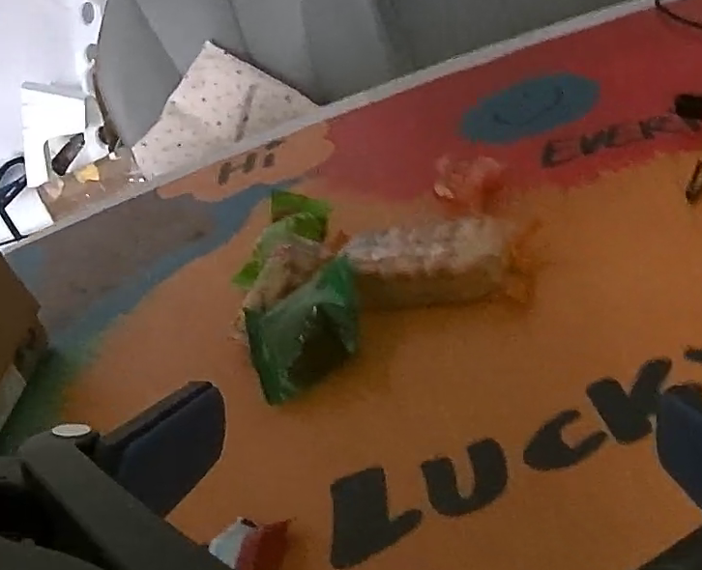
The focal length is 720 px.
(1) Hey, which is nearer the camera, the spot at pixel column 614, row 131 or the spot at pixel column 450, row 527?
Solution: spot at pixel column 450, row 527
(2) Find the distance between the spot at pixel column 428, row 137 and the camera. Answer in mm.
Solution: 469
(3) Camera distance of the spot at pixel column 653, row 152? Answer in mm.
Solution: 351
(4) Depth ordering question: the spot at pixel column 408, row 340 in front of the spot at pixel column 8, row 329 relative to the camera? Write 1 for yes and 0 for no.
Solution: 1
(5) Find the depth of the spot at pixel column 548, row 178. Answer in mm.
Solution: 372
